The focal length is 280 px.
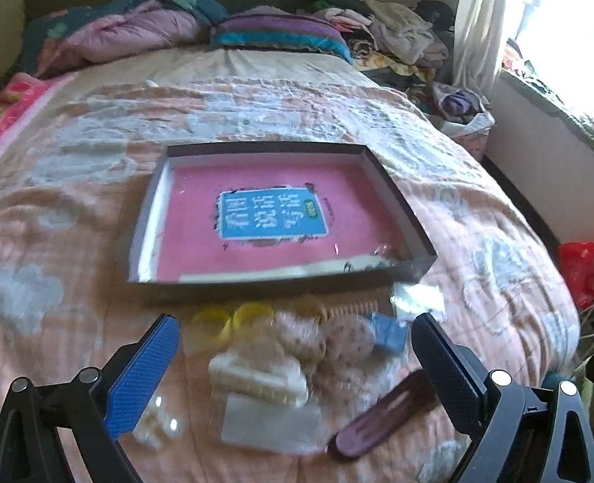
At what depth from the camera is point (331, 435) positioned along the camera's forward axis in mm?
193

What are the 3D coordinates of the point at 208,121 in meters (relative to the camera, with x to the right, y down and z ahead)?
(-0.166, -0.228, 0.487)

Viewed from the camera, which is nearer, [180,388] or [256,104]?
[180,388]

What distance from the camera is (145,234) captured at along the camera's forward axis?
263 mm

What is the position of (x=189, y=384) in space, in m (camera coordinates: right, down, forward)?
(-0.088, 0.118, 0.200)

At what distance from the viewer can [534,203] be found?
1.256 metres

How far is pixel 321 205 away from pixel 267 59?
82.2cm

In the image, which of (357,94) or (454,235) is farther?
(357,94)

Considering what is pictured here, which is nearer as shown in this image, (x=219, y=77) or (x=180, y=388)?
(x=180, y=388)

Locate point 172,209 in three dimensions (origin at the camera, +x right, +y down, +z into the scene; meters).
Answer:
(-0.151, -0.038, 0.321)

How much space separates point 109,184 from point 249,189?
0.679 feet

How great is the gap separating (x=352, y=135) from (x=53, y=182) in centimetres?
54.8

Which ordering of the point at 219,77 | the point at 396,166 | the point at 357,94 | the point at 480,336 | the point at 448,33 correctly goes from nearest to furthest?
the point at 480,336
the point at 396,166
the point at 219,77
the point at 357,94
the point at 448,33

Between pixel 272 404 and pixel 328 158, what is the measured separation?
0.349m

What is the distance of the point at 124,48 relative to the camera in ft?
2.731

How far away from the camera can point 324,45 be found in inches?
40.43

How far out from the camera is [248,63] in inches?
31.96

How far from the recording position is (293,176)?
394 mm

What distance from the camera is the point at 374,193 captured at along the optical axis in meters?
0.391

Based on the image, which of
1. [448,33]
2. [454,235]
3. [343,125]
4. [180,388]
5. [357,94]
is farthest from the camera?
[448,33]

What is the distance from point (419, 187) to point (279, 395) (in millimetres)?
366

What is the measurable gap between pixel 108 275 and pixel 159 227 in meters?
0.083

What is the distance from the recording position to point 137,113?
18.75 inches
